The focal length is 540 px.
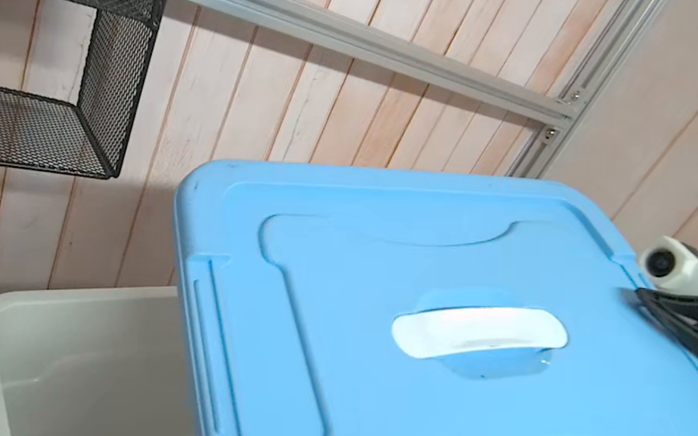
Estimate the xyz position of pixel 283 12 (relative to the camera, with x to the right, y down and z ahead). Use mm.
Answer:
(-66, -183, 510)

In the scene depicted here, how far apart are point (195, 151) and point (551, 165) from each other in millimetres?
616

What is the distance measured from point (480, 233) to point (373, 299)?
11.2cm

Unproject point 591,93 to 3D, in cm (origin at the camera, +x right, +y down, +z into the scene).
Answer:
(35.2, -17.7, 90.5)

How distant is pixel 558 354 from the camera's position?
33.9 centimetres

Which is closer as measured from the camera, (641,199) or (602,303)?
(602,303)

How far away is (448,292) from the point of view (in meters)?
0.336

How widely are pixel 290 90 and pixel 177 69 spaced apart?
14.3 centimetres

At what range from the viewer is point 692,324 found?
403 millimetres

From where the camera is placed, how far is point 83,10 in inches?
16.77

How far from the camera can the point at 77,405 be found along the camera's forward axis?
15.75 inches

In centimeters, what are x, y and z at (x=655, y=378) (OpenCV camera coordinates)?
(17.2, 8.7, 35.7)

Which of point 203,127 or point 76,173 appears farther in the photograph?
point 203,127

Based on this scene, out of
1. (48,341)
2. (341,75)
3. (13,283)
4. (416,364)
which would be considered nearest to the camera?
(416,364)

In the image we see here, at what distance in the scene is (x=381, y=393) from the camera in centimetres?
26.9

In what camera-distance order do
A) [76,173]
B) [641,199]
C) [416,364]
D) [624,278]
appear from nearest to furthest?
[416,364] → [76,173] → [624,278] → [641,199]

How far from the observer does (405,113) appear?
2.453 feet

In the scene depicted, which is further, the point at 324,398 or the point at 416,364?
the point at 416,364

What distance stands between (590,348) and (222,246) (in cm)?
22.4

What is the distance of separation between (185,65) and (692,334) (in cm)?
44.2

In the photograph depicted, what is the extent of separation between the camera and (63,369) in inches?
14.74

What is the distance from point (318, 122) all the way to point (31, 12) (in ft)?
1.129

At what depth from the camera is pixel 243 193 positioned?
31.9 centimetres
